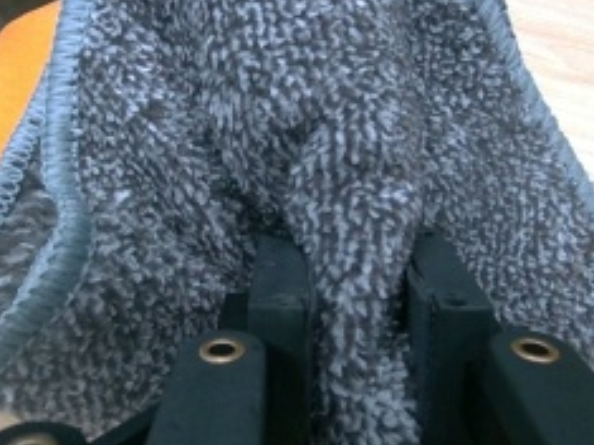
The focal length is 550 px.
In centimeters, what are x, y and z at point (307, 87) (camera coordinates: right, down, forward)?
(0.2, -2.2, 8.9)

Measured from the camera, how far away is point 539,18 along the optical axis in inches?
10.77

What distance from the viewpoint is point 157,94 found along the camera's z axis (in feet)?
0.302

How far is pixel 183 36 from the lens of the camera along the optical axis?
0.308 ft

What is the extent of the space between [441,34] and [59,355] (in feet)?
0.303

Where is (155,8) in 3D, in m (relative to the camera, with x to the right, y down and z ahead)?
(-0.024, -0.036, 0.093)

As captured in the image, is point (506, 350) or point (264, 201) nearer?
point (506, 350)

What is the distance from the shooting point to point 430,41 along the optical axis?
0.111m

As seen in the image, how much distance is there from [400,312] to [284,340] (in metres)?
0.022

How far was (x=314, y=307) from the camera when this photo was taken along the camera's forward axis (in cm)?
8.3

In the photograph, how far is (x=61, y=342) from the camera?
0.293ft

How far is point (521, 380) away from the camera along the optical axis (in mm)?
66

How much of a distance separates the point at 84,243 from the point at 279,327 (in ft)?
0.114

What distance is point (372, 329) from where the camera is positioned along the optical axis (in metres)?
0.084

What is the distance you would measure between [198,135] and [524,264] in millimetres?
68

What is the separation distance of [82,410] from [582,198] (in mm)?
104

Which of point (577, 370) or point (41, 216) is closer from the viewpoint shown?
point (577, 370)

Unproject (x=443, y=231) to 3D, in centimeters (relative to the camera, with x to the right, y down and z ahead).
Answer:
(2.9, 0.2, 10.9)

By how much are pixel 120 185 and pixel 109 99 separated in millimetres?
14

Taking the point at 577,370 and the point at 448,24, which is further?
the point at 448,24

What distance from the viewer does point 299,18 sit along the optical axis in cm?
9.0
